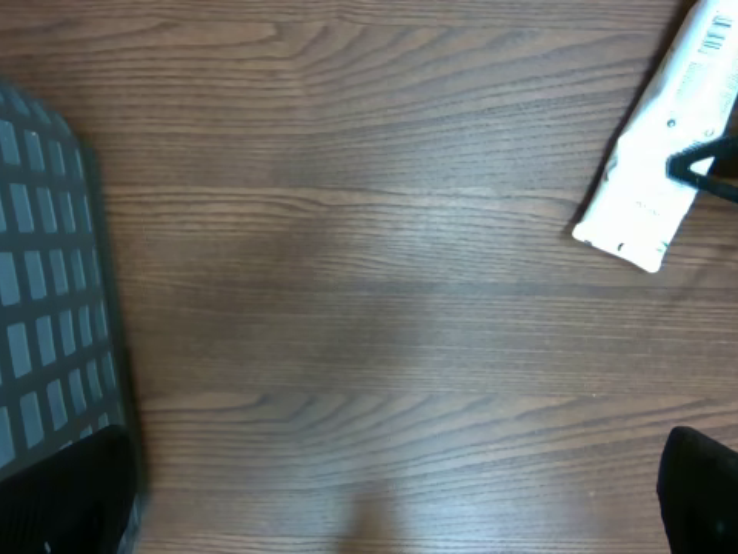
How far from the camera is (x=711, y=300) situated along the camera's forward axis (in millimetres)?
384

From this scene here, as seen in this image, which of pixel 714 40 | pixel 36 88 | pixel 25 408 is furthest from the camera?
pixel 36 88

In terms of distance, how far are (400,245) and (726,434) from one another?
1.012 ft

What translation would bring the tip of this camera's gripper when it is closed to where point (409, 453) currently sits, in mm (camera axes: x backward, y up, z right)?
(-308, -109, 30)

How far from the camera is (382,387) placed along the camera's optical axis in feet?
1.31

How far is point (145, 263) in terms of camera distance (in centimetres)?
39.9

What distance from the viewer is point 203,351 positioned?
1.323 feet

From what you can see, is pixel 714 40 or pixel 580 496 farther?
pixel 580 496

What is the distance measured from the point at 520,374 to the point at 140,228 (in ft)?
1.05

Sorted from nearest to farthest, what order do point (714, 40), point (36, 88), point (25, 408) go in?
point (25, 408) → point (714, 40) → point (36, 88)

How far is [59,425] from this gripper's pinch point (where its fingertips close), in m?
0.26

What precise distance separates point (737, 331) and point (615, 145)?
7.12 inches

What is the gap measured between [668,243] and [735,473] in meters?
0.34

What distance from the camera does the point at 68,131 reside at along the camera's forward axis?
1.133 feet

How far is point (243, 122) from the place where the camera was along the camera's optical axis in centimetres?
38.7

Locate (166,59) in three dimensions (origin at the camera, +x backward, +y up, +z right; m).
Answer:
(-0.385, 0.166, -0.154)

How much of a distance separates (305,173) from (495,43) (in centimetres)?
17.5

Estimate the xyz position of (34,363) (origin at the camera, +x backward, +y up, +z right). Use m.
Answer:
(-0.270, -0.046, -0.177)

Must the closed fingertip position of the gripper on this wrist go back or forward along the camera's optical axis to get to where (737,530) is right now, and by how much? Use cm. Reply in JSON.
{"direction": "back", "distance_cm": 2.5}

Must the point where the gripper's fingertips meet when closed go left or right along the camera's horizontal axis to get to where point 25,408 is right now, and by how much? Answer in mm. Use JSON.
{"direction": "left", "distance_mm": 177}

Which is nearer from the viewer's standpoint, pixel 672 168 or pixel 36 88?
pixel 672 168

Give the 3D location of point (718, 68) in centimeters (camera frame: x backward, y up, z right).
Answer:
(-34.3, 14.9, 25.0)

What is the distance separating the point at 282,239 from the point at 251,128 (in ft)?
0.29

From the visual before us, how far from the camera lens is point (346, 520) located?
41.0 cm

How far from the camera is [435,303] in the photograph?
392 mm

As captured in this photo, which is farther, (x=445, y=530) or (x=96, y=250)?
(x=445, y=530)

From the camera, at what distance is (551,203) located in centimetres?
38.2
